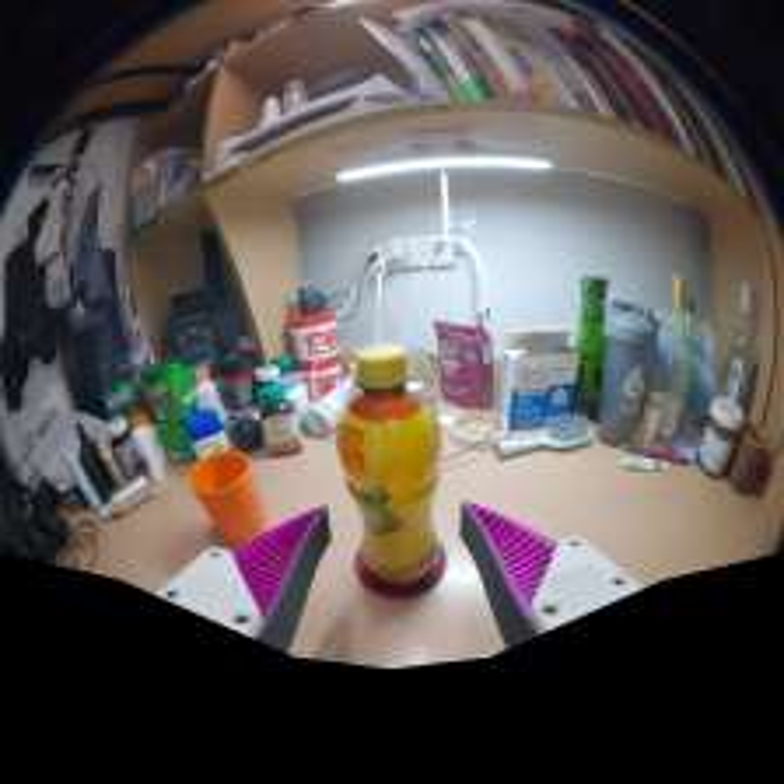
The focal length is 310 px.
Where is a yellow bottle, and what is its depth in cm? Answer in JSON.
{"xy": [386, 439], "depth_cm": 15.1}
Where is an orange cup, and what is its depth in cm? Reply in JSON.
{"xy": [236, 512], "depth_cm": 25.8}
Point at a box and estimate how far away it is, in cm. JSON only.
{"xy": [540, 365], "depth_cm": 42.8}
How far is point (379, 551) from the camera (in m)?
0.20
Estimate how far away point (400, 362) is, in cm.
15.3
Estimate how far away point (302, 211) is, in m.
0.66
